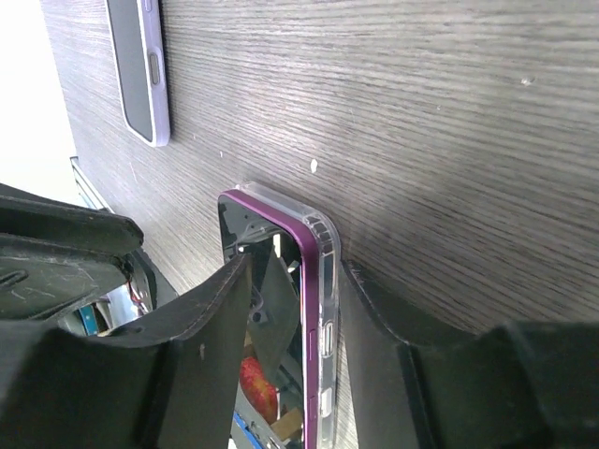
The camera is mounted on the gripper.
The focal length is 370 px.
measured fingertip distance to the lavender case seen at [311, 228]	19 millimetres
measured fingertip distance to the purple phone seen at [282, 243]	12 millimetres
